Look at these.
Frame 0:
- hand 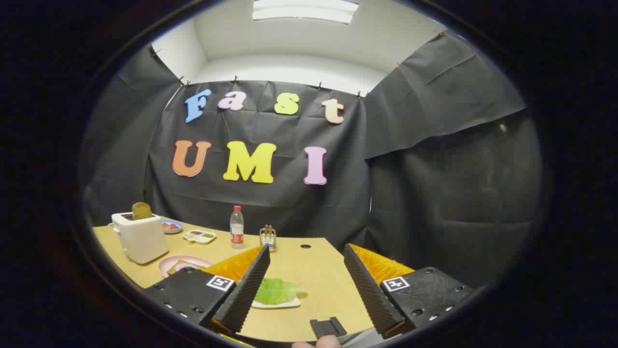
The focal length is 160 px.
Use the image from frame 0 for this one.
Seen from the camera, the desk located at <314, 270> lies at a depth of 441 millimeters.
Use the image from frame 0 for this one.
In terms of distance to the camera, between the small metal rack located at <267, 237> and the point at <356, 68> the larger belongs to the point at <356, 68>.
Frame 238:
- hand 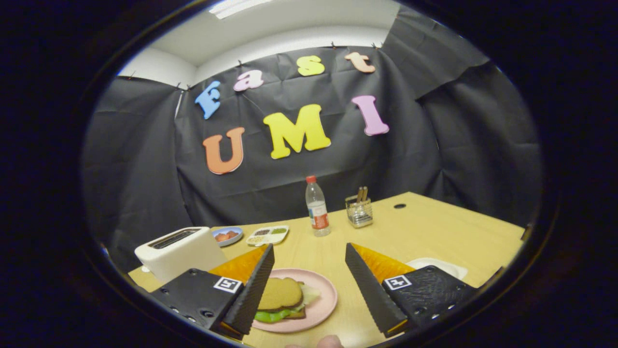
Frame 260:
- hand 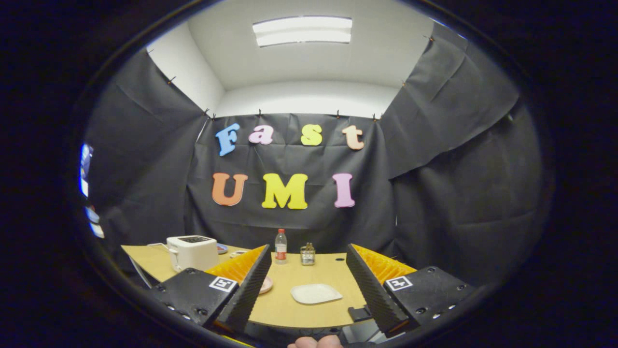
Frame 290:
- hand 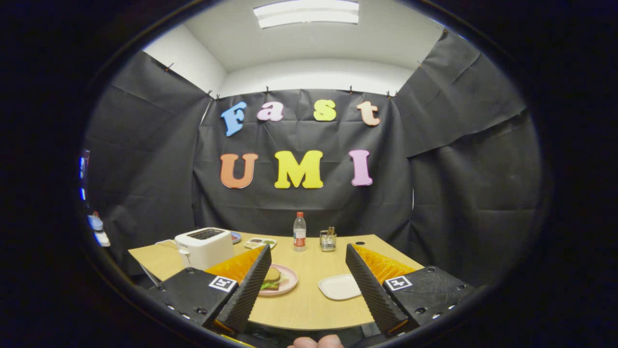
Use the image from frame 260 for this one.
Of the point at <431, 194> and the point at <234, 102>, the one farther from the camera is the point at <234, 102>.
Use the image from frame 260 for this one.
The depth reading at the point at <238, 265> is 93 millimeters.
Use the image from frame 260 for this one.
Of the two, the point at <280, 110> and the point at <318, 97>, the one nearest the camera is the point at <280, 110>.
